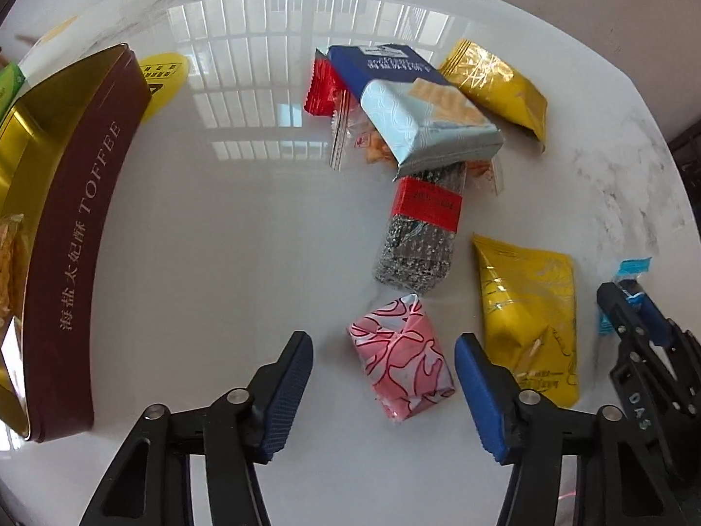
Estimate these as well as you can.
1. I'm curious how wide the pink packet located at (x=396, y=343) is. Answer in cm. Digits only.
3.0
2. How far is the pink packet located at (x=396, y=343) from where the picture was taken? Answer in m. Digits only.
0.109
